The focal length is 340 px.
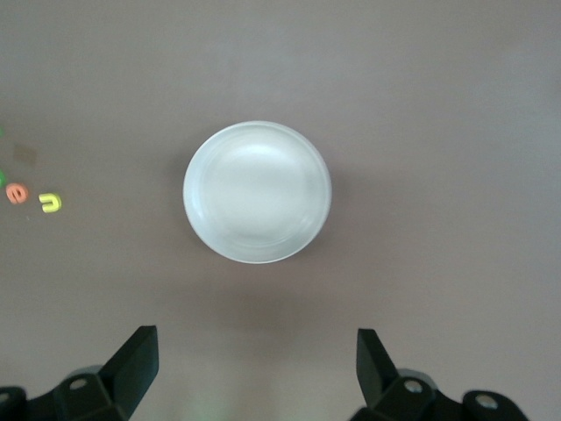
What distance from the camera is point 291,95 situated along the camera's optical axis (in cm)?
45.0

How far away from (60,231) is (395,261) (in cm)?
50.3

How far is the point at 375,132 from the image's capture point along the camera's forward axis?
466mm

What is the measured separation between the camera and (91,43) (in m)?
0.426

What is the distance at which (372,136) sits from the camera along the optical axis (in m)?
0.467

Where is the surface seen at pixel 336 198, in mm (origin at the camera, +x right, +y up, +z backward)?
(77, 19, -491)

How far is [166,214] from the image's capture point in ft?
1.611

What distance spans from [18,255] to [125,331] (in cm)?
19.5

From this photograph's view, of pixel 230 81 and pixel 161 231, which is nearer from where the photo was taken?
pixel 230 81

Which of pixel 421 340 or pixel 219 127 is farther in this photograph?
pixel 421 340

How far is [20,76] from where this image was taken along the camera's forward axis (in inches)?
17.13

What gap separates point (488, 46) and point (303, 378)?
1.866 ft

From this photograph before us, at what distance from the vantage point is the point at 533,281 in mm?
536

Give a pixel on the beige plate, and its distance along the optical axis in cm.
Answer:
(258, 191), 48.1 cm

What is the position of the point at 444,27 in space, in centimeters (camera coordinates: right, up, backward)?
(20.8, 23.7, -43.1)

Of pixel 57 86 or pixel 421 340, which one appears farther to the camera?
pixel 421 340

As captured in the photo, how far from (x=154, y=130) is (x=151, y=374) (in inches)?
14.99

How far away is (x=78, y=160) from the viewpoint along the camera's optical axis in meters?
0.466
